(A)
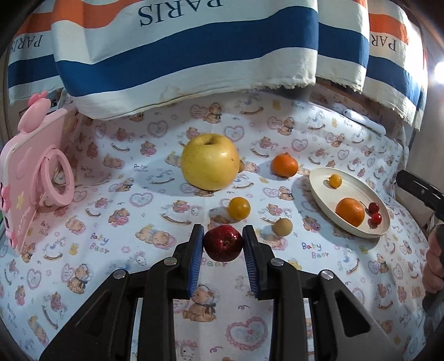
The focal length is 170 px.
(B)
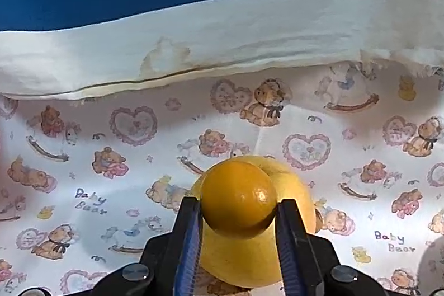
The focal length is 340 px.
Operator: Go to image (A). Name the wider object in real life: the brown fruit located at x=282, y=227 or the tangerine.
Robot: tangerine
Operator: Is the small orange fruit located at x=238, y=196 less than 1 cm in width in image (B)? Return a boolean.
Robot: False
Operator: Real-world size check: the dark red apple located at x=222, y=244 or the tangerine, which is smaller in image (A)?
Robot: dark red apple
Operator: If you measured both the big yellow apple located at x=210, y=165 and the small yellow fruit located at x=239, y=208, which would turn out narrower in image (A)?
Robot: small yellow fruit
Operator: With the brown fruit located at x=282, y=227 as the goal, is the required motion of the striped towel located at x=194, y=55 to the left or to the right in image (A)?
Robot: right
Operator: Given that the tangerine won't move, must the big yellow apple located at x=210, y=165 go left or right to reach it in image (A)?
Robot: right
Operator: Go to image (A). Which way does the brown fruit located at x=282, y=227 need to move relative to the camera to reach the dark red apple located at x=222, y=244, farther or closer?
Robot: closer
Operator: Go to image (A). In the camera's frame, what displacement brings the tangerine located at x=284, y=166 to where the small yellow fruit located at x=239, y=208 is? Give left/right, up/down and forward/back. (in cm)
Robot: left by 9, then down by 6, then back by 9
